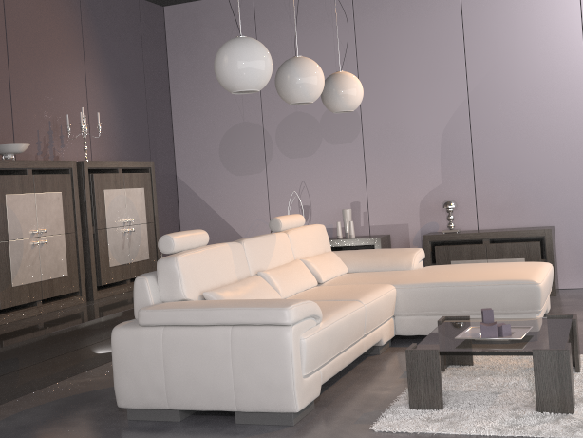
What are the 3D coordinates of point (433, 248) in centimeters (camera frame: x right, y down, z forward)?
(125, 26, 741)

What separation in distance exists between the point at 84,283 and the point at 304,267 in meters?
1.88

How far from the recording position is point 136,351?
13.0ft

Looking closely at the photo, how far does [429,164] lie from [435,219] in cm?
50

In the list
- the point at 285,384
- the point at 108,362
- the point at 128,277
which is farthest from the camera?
the point at 128,277

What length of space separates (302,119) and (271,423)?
185 inches

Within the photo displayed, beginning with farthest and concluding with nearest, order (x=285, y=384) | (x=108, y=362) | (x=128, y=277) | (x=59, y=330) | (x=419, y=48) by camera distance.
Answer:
(x=419, y=48), (x=128, y=277), (x=108, y=362), (x=59, y=330), (x=285, y=384)

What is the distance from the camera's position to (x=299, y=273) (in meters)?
5.29

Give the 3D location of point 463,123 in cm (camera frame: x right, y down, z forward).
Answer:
(155, -86, 754)

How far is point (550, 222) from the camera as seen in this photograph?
7332 mm

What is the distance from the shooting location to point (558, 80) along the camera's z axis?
7.23 meters

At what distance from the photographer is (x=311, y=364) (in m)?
3.86

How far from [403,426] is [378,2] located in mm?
5079

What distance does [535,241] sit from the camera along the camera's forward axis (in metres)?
7.00

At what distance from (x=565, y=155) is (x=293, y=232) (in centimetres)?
287

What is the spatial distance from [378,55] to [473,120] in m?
1.07

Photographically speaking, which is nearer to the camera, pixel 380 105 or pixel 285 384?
pixel 285 384

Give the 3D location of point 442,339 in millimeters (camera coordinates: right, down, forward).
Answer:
(721, 573, 4037)

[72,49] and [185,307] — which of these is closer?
[185,307]

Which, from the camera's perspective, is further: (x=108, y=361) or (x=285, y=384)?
(x=108, y=361)

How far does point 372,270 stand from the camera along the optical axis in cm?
605

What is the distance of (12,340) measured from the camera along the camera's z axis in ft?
15.7

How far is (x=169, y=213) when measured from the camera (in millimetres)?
8434
